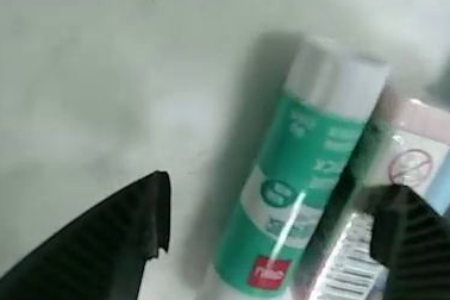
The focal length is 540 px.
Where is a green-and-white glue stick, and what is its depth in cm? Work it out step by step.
Location: (333, 85)
Endpoints: (246, 186), (318, 218)
Size in pixels = √((318 − 246)² + (218 − 186)²) = 79 px
Actual size ≈ 1.8 cm
Distance = focal length × actual size / size in pixels = 540 × 1.8 / 79 = 12.3 cm
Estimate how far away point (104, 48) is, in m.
0.126
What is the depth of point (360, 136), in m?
0.123
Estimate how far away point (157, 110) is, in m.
0.132
